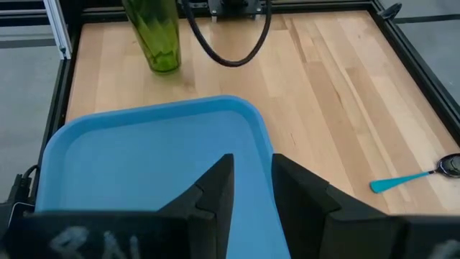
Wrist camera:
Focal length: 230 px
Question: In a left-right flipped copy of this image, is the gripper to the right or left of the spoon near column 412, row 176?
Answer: Right.

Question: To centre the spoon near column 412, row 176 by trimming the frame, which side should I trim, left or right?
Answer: Left.

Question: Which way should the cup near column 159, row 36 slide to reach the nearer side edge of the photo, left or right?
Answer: Left.

